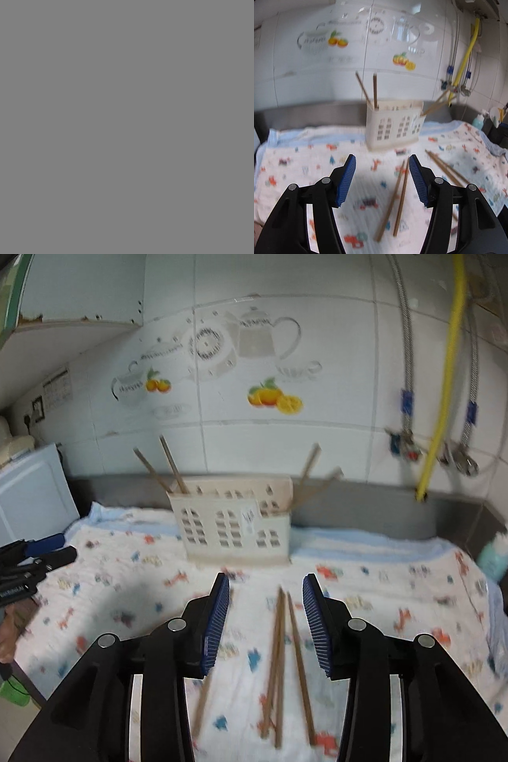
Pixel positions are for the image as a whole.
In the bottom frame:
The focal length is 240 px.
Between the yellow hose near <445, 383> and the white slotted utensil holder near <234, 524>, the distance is 43.3 cm.
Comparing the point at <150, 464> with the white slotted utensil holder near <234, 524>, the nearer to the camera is the white slotted utensil holder near <234, 524>.
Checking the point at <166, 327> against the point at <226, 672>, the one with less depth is the point at <226, 672>.
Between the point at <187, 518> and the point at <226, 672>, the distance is 24.2 cm.
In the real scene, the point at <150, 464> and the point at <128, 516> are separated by 15.1 cm, point to point.
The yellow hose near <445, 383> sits 26.5 cm from the camera.
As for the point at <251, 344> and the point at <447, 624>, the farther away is the point at <251, 344>.
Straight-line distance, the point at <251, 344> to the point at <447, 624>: 57.7 cm.
